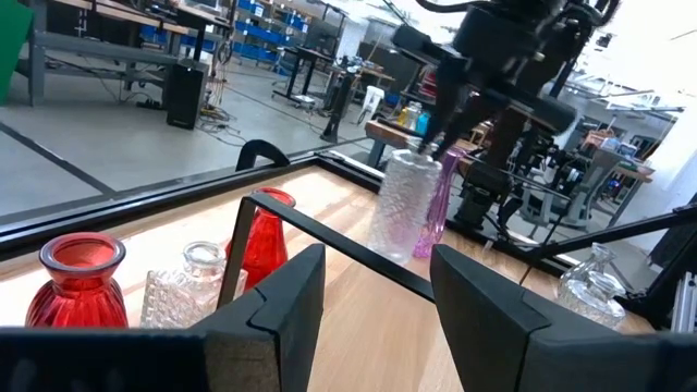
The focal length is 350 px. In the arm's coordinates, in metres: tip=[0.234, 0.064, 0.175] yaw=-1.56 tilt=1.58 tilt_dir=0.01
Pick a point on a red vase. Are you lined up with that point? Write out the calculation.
Red vase: pixel (78, 299)
Spot straight below the gripper: below the image
Gap right in the image: about -0.130 m
Gap up in the image: about 0.063 m
Image right, in the arm's axes = (cos(yaw), sin(yaw)) = (cos(-1.56), sin(-1.56)) = (0.011, -1.000)
Image up, in the arm's axes = (-sin(yaw), cos(yaw)) = (1.000, 0.011)
Move = gap right * image right + gap up * image up = -0.130 * (0.011, -1.000) + 0.063 * (1.000, 0.011) = (0.062, 0.131) m
New position = tip + move = (0.234, 0.064) + (0.062, 0.131) = (0.296, 0.195) m
Length of the move = sqrt(0.062^2 + 0.131^2) = 0.145 m
Lined up (within 0.02 m)? 0.145 >= 0.02, so no
